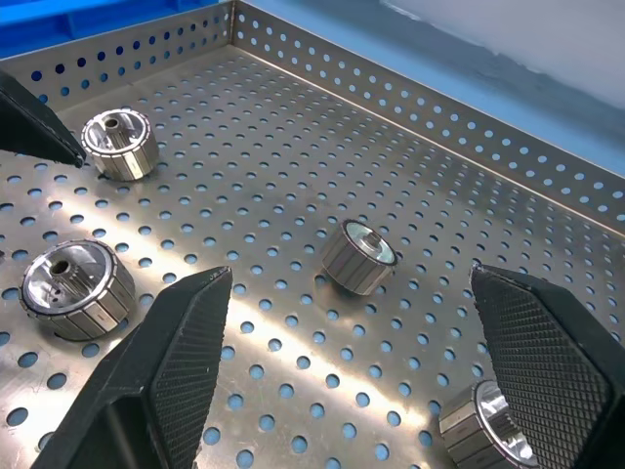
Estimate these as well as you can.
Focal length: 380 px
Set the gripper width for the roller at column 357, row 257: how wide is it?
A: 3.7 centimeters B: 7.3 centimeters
A
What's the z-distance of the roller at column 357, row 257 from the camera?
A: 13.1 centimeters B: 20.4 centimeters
B
